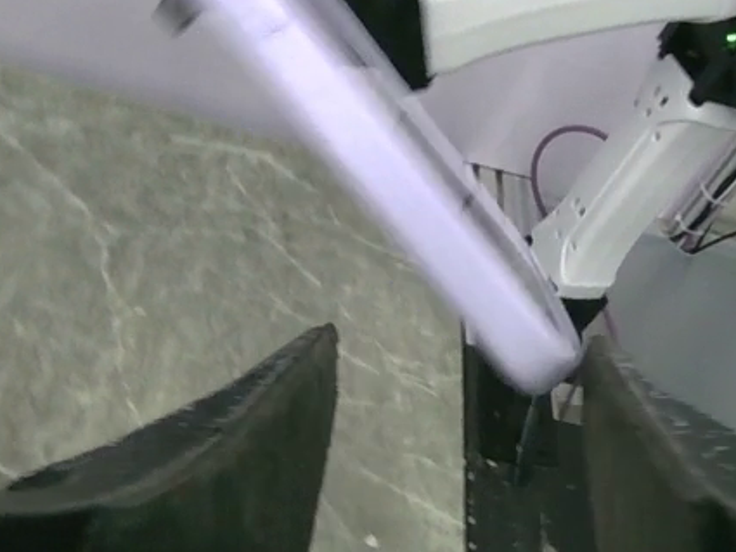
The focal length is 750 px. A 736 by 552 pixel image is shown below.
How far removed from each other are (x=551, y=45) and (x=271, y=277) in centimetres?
37.6

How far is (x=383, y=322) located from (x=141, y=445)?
2.000 ft

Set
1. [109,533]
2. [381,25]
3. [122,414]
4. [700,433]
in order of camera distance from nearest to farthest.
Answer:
1. [109,533]
2. [700,433]
3. [381,25]
4. [122,414]

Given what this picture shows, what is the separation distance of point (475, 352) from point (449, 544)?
188 millimetres

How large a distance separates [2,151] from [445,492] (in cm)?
49.5

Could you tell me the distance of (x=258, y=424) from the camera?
10.3 centimetres

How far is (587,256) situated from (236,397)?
0.461 m

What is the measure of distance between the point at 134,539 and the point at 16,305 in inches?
23.75

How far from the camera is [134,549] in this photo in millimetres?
70

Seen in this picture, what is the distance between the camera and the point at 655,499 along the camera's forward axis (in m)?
0.078

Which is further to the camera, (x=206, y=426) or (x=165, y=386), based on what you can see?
(x=165, y=386)

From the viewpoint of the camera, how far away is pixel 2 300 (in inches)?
24.47

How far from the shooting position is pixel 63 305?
2.070ft

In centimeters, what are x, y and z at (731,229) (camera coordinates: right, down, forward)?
(45.2, -5.8, 87.2)

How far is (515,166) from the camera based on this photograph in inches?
35.26

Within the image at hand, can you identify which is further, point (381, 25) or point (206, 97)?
point (206, 97)

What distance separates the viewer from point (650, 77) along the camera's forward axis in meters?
0.468

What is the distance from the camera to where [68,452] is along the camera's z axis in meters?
0.555

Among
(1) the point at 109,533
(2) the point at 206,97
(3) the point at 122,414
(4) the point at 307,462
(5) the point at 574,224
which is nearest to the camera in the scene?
(1) the point at 109,533

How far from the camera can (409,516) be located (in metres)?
0.582

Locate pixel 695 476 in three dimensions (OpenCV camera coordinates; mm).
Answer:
(34, 21, 75)

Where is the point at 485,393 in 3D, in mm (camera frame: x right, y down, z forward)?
(107, 105, 664)

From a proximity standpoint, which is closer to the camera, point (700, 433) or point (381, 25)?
point (700, 433)
